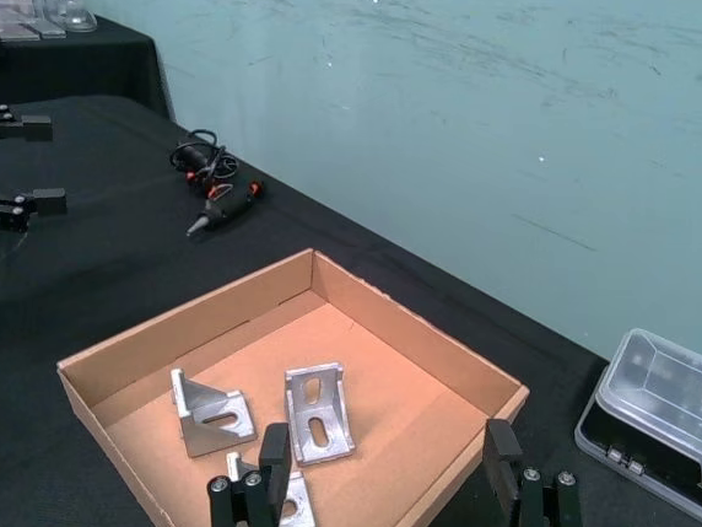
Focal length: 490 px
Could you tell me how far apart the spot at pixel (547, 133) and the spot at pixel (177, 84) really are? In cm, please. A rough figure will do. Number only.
89
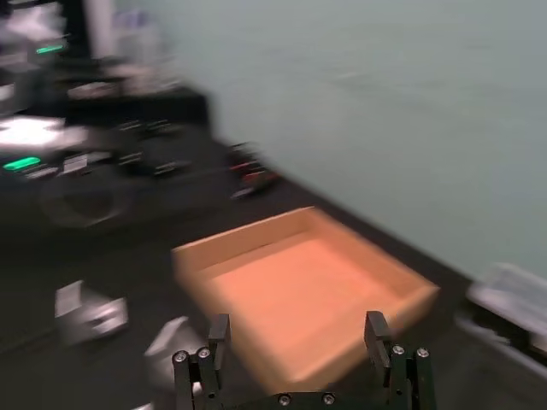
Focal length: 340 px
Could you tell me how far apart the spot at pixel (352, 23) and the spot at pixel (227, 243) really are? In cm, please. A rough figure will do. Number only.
63
